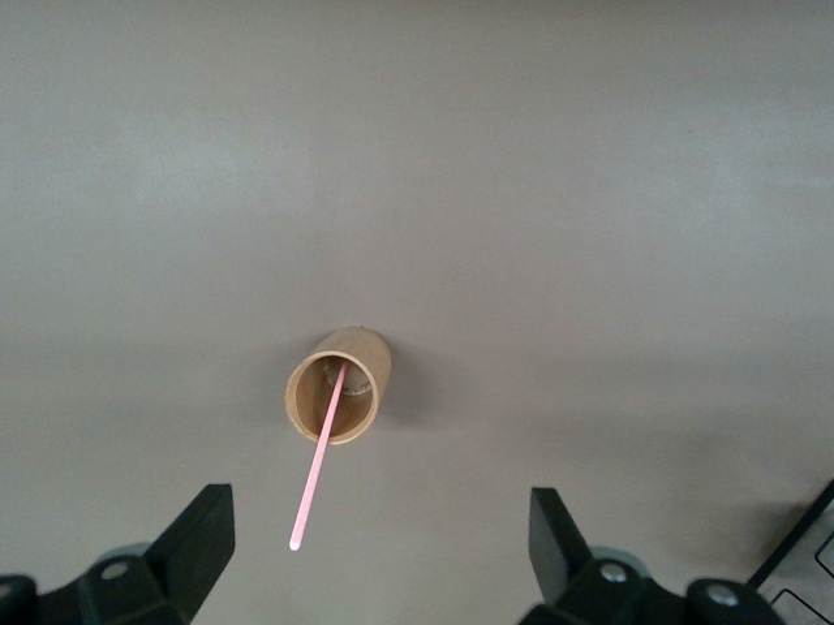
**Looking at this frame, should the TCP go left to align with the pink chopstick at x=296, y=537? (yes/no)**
yes

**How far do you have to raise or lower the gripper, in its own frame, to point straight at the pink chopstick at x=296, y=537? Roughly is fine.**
11 centimetres down

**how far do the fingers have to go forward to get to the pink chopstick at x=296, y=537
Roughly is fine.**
17 centimetres

